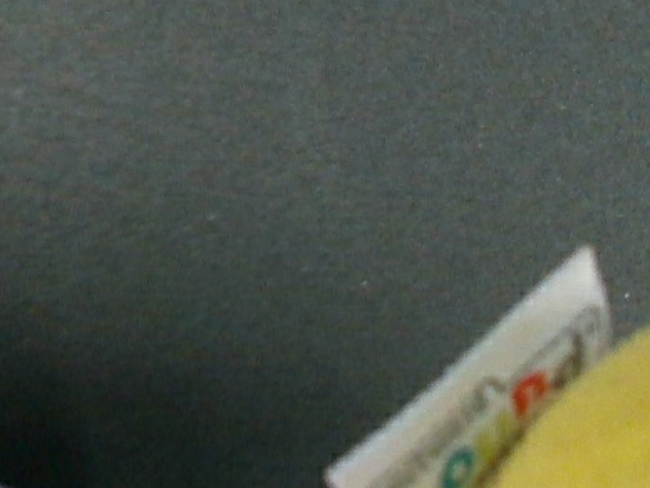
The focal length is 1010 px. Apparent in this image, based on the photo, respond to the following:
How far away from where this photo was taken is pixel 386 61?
213mm

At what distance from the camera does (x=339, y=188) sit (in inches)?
8.39

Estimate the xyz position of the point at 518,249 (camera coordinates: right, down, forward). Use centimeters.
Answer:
(4.0, 0.1, 21.3)

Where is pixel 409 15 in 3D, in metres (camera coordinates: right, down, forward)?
(0.018, -0.048, 0.213)

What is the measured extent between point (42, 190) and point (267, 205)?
47 mm

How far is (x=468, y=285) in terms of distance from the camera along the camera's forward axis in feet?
0.698

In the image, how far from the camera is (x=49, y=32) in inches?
8.39

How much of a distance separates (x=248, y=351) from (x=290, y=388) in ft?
0.038

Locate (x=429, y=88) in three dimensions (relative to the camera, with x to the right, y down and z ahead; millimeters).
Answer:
(22, -33, 213)

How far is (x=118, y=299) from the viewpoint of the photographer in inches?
8.38

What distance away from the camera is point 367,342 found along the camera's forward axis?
0.698 ft

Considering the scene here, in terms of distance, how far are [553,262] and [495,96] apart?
0.121 feet

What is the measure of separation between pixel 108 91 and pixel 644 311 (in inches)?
4.75

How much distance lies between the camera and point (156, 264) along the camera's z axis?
0.698 feet

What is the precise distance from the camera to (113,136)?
0.699 feet

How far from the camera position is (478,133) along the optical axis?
0.699ft

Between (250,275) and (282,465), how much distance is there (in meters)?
0.040

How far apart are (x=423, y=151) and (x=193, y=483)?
0.084m
